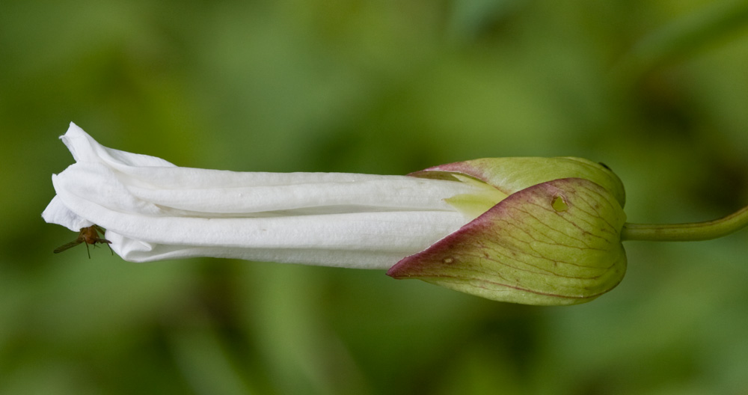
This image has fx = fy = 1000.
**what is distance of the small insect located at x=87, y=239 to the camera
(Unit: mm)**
103 mm

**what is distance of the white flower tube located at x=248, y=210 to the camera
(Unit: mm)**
95 mm

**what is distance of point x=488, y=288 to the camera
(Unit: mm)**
95 mm

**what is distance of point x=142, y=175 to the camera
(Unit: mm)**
93 mm

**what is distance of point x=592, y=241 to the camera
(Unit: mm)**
95 mm

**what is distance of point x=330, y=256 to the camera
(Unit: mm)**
97 mm

